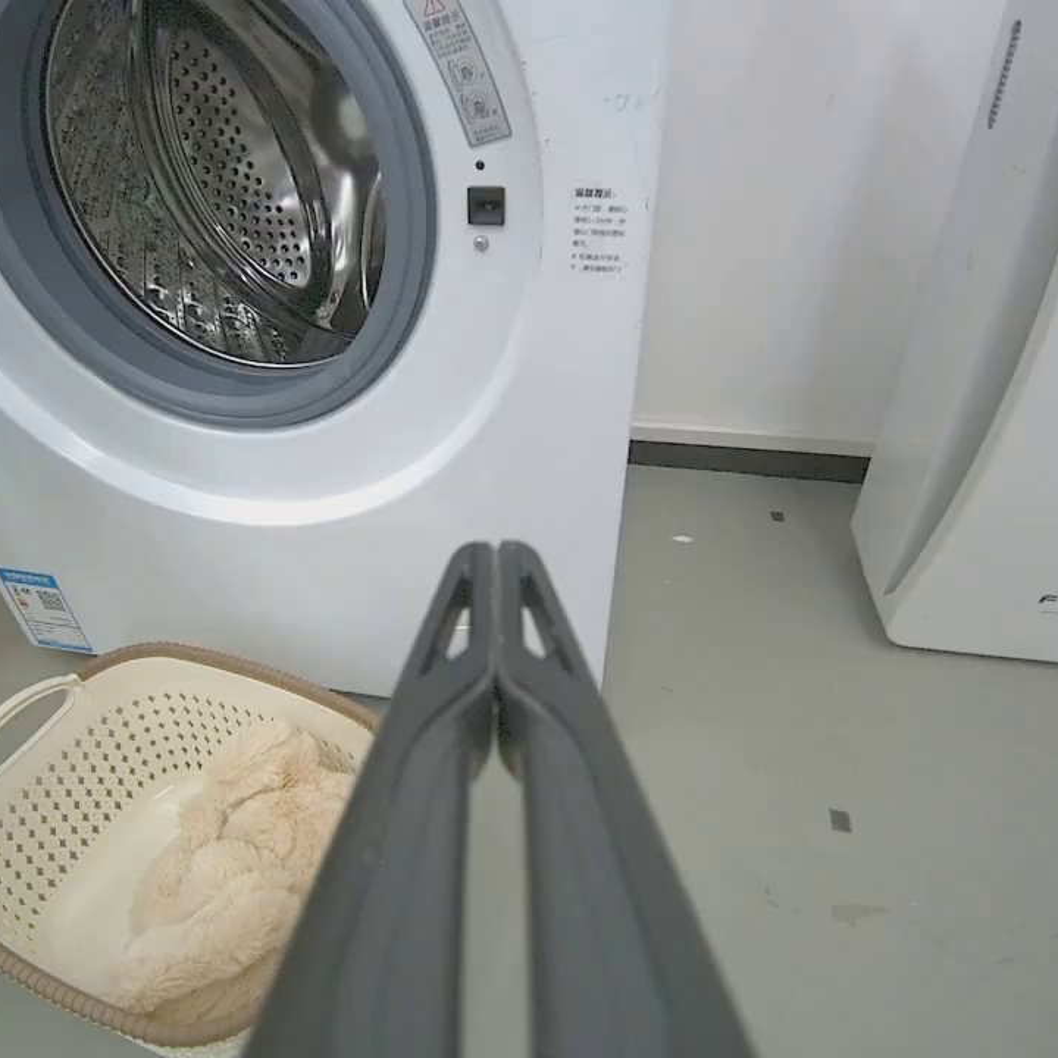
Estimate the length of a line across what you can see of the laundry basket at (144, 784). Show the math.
Physical span ≈ 25.9 cm
Edge pixels: (51, 1002), (202, 651)
Apparent span = √((202 − 51)² + (1002 − 651)²) = 382 px
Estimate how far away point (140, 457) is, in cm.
60.3
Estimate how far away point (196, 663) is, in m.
0.593
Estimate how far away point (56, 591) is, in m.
0.706
